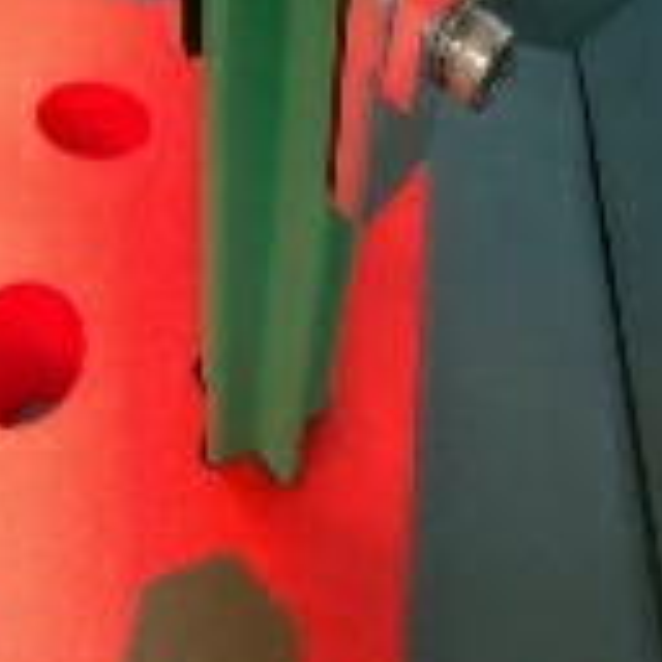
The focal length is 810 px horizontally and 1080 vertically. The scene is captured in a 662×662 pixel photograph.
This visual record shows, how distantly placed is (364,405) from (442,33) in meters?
0.123

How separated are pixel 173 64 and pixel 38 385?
9.2 cm

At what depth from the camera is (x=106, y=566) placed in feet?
0.637

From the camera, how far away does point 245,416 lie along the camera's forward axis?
0.201 m

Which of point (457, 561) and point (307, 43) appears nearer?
point (307, 43)

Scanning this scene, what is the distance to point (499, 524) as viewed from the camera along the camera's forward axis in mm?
272

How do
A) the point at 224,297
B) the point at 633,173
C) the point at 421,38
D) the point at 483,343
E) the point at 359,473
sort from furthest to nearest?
the point at 633,173
the point at 483,343
the point at 359,473
the point at 224,297
the point at 421,38

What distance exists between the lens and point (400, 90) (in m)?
0.118

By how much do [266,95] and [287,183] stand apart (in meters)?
0.017

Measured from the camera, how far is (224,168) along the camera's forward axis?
0.495ft

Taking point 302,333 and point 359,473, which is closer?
point 302,333

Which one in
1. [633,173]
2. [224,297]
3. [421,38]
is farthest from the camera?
[633,173]

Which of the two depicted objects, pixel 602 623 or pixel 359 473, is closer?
pixel 359 473

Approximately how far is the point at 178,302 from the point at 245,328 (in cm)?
5.4

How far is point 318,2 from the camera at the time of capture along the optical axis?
12.8cm

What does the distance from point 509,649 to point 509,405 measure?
0.213ft

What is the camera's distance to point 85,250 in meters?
0.231

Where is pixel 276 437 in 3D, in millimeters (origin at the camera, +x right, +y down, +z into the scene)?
(-14, 19, 201)

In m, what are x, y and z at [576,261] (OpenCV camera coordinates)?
(0.096, -0.021, 0.326)

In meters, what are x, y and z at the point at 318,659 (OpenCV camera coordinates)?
(-0.003, 0.057, 0.194)

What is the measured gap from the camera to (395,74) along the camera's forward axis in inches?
4.62

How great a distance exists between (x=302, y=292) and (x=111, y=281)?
0.082 metres

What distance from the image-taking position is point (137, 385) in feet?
0.708
